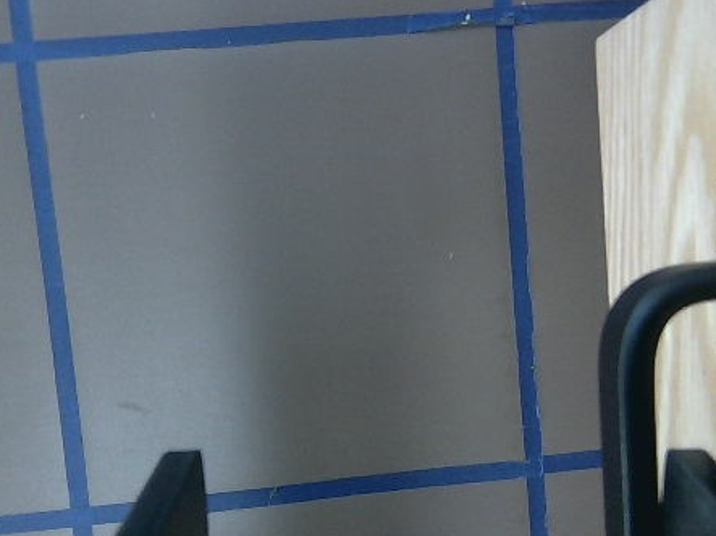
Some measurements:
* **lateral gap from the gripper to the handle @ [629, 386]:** right by 37 millimetres
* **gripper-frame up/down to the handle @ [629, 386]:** up by 22 millimetres
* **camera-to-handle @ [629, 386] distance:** 144 millimetres
